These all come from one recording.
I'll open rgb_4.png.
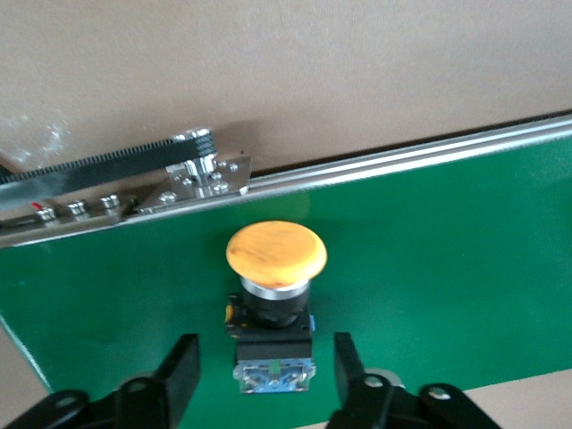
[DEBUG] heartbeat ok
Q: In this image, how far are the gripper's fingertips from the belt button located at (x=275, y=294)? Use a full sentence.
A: The distance from the fingertips to the belt button located at (x=275, y=294) is 1.5 inches.
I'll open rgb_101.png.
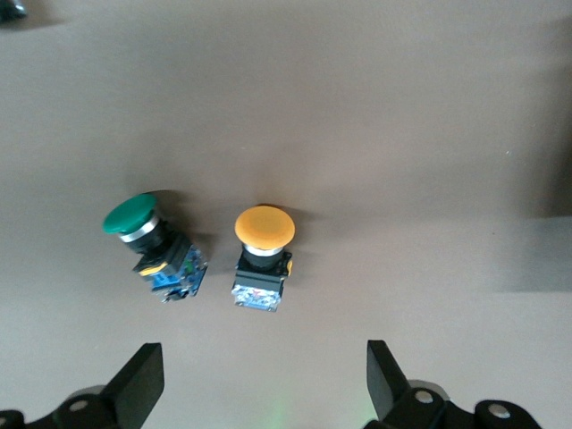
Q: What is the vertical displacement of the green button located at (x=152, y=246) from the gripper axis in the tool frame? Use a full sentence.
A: In the wrist view, the vertical jog that puts the tool tip in line with the green button located at (x=152, y=246) is 1.4 inches up.
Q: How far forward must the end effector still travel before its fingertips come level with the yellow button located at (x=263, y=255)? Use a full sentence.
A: Moving straight along its axis, the tool tip reaches the level of the yellow button located at (x=263, y=255) after 2.7 inches.
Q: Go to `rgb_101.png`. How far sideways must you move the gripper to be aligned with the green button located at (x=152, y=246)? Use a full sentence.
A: Centering the tool tip on the green button located at (x=152, y=246) calls for a sideways translation of 3.3 inches to the left.
